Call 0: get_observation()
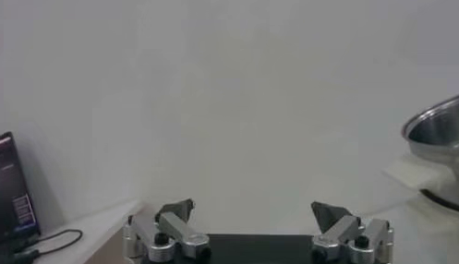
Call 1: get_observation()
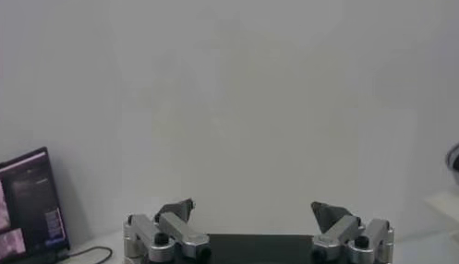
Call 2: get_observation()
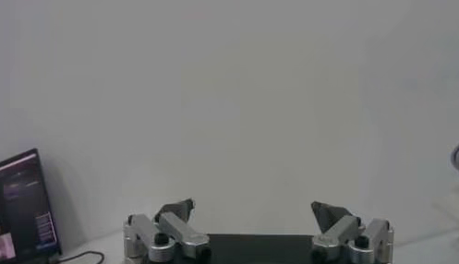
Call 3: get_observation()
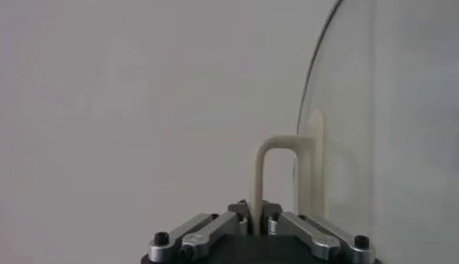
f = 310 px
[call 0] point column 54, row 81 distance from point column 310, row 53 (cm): 61
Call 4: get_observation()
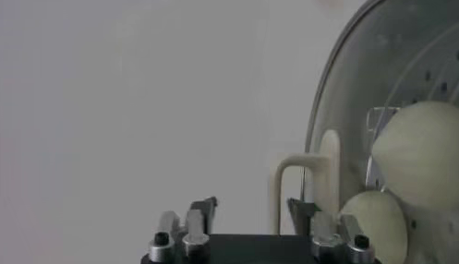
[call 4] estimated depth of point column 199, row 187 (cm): 51
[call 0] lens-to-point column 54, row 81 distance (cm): 75
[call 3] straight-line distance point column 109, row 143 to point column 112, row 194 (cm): 10
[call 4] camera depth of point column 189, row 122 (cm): 52
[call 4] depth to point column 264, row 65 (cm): 53
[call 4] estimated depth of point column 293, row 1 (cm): 55
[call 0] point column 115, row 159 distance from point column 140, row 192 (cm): 10
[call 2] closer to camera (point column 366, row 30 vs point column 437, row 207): point column 437, row 207
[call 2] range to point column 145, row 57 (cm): 71
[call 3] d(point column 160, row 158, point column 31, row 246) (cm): 31
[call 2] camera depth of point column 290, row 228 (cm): 67
